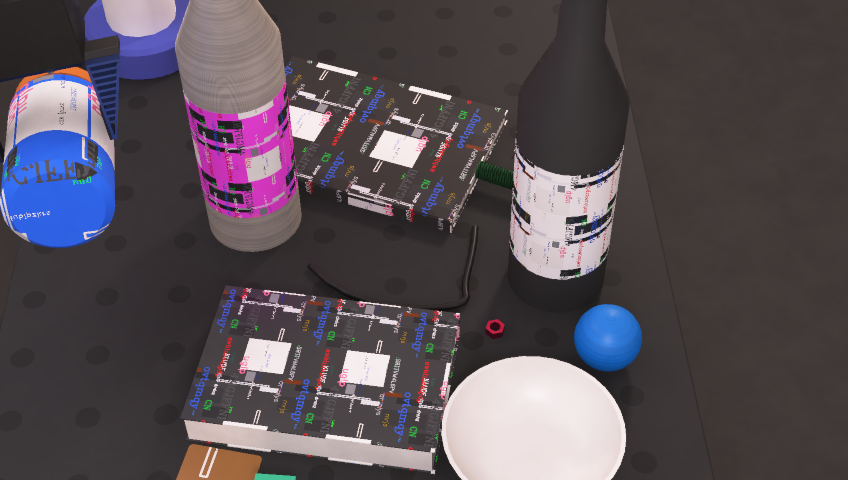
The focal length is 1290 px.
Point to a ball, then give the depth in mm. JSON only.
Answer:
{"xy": [607, 337], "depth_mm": 921}

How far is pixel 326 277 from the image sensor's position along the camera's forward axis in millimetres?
1012

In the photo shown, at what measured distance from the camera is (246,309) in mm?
962

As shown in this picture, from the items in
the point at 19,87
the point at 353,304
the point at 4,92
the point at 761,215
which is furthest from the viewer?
the point at 4,92

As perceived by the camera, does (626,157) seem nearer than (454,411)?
No

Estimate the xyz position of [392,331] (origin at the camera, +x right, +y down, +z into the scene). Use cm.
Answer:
(-2.3, 6.7, 94.7)

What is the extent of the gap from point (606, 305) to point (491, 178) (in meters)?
0.179

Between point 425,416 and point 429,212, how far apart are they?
209 millimetres

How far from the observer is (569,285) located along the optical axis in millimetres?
969

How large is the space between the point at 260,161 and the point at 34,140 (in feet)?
0.633

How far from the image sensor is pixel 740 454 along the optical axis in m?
1.619

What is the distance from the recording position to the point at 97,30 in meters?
1.173

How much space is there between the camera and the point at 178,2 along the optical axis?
1199 mm

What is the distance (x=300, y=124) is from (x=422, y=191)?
0.134m

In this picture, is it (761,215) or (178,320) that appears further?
(761,215)

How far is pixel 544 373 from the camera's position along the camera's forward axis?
3.039 ft

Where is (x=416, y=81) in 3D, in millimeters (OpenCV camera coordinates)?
(-7, -145, 1175)

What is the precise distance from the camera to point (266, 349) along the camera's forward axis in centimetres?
93.7
